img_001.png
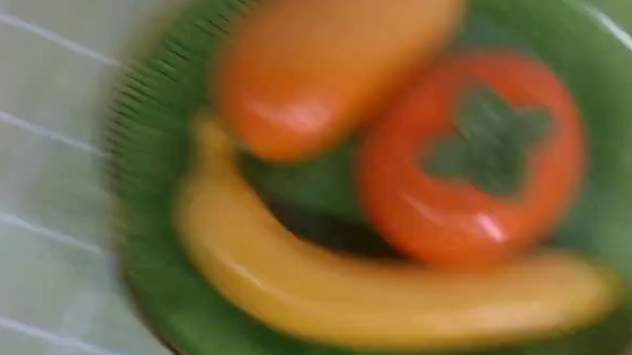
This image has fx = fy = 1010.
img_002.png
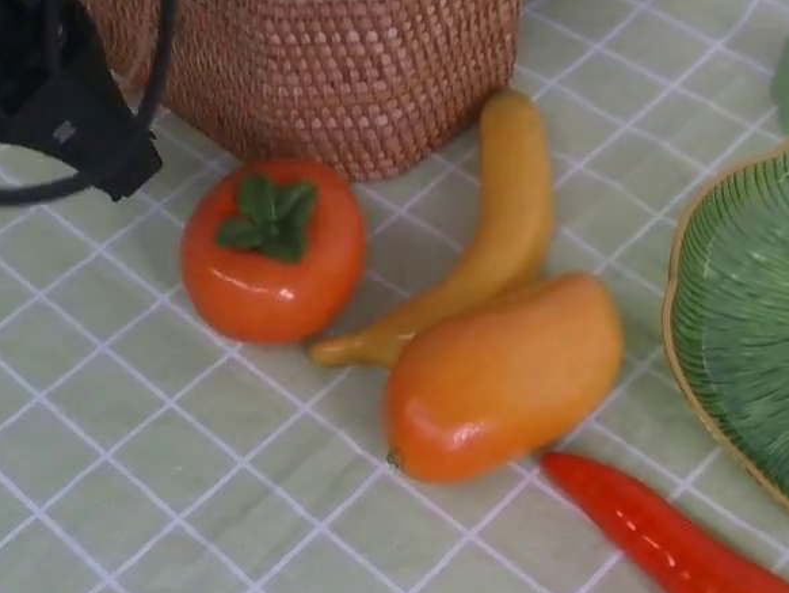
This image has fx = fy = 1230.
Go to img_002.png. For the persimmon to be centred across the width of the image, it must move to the right.
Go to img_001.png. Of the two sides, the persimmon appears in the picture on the right.
